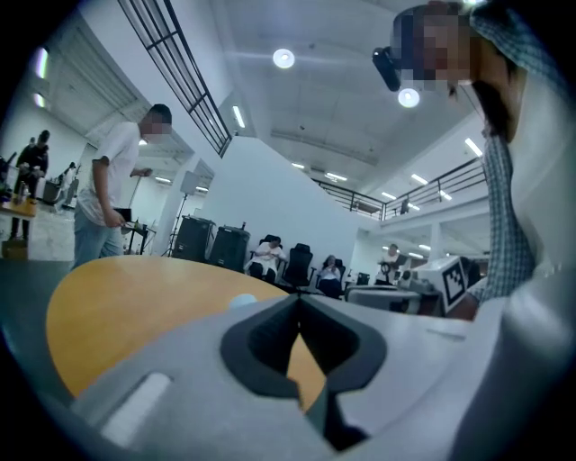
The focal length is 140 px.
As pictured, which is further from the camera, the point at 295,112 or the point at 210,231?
the point at 295,112

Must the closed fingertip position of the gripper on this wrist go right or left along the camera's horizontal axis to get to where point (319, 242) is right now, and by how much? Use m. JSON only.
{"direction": "right", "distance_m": 0.607}

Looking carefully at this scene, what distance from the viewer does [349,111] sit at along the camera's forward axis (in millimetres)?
2989

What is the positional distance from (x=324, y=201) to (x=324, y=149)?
311.0 cm

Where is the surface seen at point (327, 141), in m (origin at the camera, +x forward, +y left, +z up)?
(4.477, -1.356, 3.292)

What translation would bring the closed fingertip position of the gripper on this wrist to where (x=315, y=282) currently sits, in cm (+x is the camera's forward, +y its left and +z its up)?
(243.1, -47.4, -97.2)

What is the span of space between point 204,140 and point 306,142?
3749 mm

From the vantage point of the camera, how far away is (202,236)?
212.6cm

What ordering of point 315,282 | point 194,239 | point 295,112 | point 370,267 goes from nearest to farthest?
point 194,239, point 315,282, point 295,112, point 370,267

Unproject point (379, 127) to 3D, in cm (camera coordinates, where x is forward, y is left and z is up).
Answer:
(311.5, -268.8, 311.9)

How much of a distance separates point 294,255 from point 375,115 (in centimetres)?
440.5

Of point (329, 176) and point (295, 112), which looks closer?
point (295, 112)

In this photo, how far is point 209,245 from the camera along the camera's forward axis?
2.329 metres

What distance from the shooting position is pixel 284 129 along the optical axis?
14.342 ft

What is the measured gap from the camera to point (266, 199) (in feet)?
9.165

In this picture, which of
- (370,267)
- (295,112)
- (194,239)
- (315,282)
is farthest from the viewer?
(370,267)

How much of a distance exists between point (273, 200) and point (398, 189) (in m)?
6.142

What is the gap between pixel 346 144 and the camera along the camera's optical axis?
430.6 cm

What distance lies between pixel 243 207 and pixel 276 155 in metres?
1.450

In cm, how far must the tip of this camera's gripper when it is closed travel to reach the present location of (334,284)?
225.7

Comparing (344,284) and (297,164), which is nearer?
(344,284)

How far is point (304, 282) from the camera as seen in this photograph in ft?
7.390

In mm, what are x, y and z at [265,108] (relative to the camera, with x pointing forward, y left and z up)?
(3518, 805, 3948)

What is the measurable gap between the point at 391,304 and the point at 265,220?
269.6cm

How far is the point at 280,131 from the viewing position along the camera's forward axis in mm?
4497

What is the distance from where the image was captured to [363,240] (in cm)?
535.1

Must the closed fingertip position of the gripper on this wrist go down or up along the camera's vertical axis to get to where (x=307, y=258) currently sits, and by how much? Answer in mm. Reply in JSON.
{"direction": "down", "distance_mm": 516}
